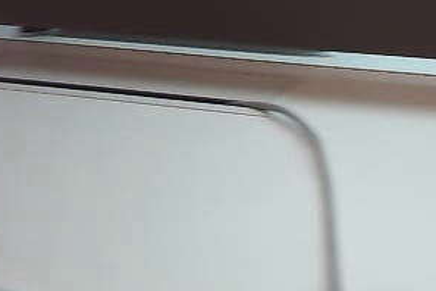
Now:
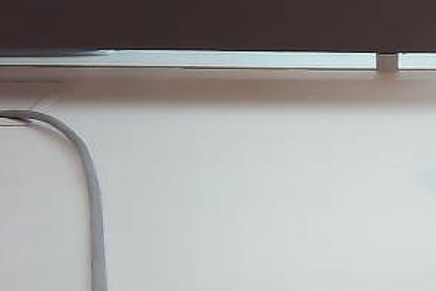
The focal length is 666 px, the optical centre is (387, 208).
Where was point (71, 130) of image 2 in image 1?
[309, 124]
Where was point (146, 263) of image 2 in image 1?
[376, 257]
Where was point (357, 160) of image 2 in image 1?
out of view
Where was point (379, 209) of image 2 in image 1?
out of view
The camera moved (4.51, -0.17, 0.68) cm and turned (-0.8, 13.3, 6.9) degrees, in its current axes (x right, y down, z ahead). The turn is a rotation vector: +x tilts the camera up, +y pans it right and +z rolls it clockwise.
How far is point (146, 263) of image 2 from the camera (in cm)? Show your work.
Same point in image 1: (376, 257)
Lens distortion: small
With the camera's turn undone = (376, 257) rotated by (0.8, -13.3, -6.9) degrees = (224, 260)
Parallax in x = 224 - 146 = 78 px
Pixels from centre = 224 - 387 = -163 px
Depth = (focal length × move right - pixels from centre × move ahead) / parallax = (666 × 4.51 - (-163) × 0.68) / 78 = (3003.66 - (-110.84)) / 78 = 3114.5 / 78 = 39.9 cm
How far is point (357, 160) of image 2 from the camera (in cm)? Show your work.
Same point in image 1: out of view, so can't triangulate
Estimated depth ≈ 52.1 cm
